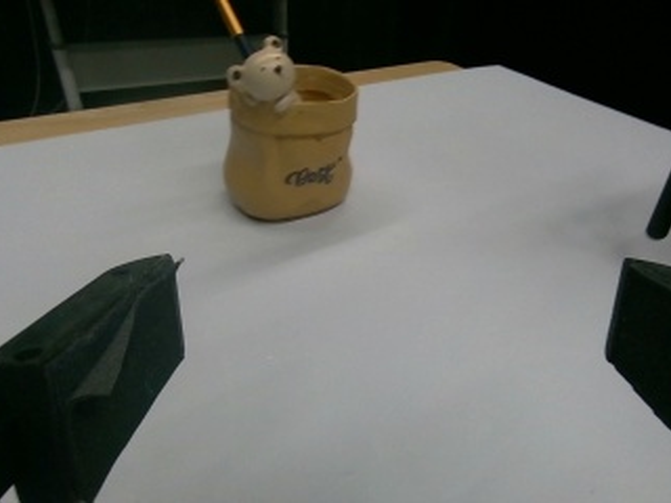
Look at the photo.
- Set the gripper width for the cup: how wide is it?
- 7.1 centimetres
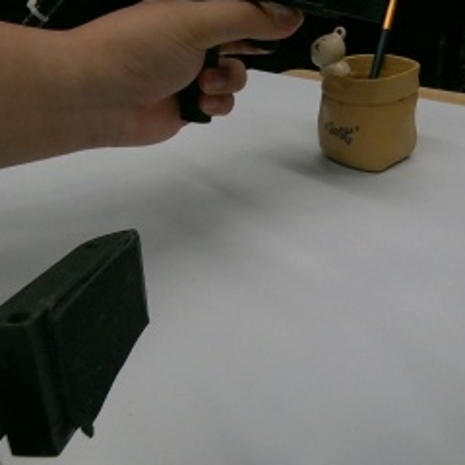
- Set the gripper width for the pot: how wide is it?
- 7.5 centimetres
